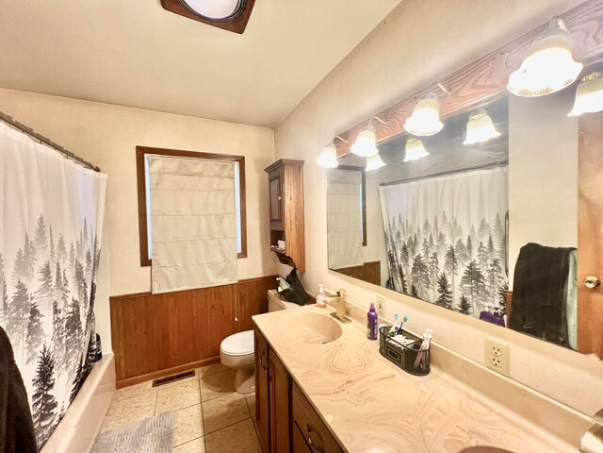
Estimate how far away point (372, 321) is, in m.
1.228
